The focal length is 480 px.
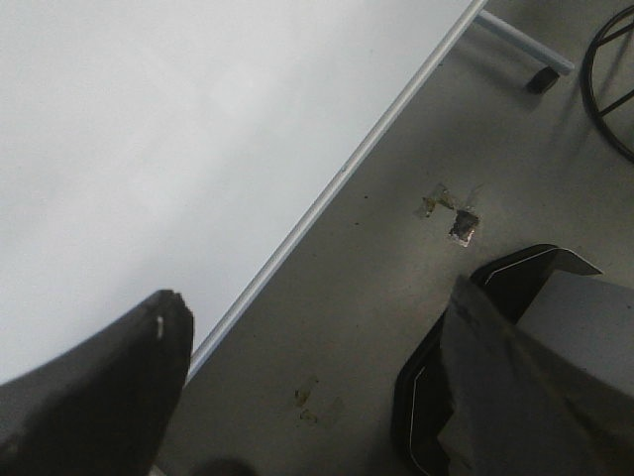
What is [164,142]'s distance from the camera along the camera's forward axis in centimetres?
33.2

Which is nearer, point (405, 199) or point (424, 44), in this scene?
point (424, 44)

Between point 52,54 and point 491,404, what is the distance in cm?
27.8

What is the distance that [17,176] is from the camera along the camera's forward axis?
0.921 ft

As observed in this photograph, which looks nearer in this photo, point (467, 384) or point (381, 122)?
point (467, 384)

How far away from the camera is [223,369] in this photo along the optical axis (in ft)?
3.503

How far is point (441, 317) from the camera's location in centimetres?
105.7

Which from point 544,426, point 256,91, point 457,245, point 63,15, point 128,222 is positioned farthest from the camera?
point 457,245

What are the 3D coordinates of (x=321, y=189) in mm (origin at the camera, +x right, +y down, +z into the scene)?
(3, -25, 458)

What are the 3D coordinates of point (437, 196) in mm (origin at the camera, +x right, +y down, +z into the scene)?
(275, -44, 1118)

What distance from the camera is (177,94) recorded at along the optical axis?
0.324 metres

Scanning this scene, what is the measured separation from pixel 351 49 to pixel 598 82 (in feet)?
3.266

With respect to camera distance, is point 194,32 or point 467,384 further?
point 194,32

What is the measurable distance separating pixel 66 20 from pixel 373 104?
0.269m

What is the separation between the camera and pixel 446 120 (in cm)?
115.6

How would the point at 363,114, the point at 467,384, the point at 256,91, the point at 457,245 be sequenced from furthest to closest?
1. the point at 457,245
2. the point at 363,114
3. the point at 256,91
4. the point at 467,384

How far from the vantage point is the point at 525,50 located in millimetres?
1096

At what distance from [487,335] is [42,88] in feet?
0.894

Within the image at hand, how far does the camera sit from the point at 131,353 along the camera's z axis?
86mm

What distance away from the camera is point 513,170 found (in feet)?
3.682

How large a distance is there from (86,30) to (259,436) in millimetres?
951

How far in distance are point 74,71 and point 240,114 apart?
0.117 meters

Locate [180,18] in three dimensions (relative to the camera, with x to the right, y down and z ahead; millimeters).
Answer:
(-86, -123, 306)
